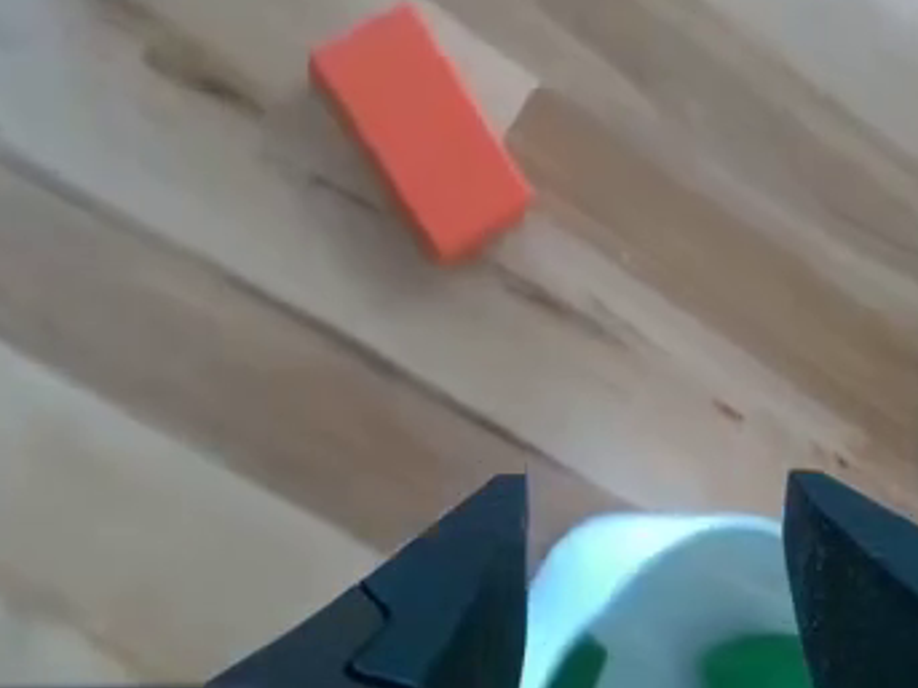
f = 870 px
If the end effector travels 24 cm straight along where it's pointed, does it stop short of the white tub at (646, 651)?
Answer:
no
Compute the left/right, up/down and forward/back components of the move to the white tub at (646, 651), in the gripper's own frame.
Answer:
right 0.6 cm, down 10.4 cm and forward 10.1 cm
